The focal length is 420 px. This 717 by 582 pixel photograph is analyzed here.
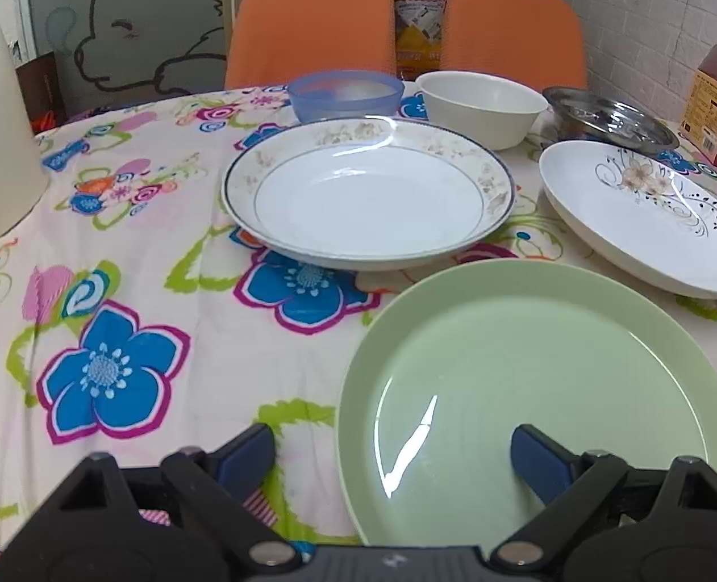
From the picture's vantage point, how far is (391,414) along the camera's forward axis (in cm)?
16.2

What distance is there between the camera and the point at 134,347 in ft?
0.621

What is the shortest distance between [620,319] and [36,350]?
0.318 metres

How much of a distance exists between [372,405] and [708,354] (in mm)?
195

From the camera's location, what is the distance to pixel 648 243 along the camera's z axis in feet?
0.818

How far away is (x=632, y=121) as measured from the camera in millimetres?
350

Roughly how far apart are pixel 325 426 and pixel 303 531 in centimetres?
4.4

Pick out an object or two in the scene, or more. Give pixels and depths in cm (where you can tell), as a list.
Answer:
- blue plastic bowl (346, 94)
- white bowl (479, 108)
- large green plate (539, 381): 17.3 cm
- flower drawing (641, 178): 29.6 cm
- gold-rimmed white deep plate (369, 199): 27.2 cm
- steel bowl (610, 120): 36.1 cm

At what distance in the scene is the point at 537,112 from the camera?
29.4cm

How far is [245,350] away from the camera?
189mm

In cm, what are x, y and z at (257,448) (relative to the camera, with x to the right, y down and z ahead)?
(-3.3, 4.9, 12.5)

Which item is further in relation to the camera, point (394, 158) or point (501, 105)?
point (501, 105)

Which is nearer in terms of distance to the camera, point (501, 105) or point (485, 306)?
point (485, 306)

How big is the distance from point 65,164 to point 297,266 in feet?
1.082

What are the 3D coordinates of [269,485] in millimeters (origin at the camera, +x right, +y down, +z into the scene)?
(-34, 71, 143)

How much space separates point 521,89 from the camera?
0.345 metres

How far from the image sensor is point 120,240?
0.253m

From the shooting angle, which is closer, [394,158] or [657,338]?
[657,338]
